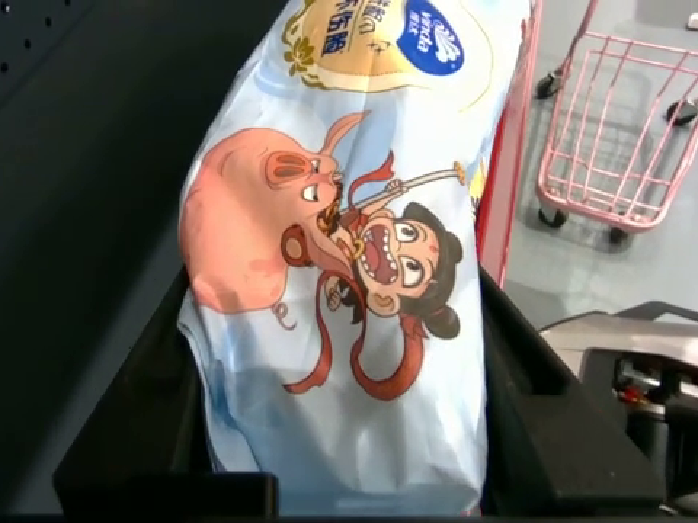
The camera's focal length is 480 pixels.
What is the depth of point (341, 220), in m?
0.09
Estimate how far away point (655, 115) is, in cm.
141.5
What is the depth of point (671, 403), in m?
0.84
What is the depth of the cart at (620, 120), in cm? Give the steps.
Physical size ≈ 49.5 cm
Endpoints: (548, 75), (691, 165)
Size in the image = √((691 - 548)² + (165 - 75)²) = 169 px
Distance from the camera = focal length · physical size / size in the image = 480 · 49.5 / 169 = 140.6 cm
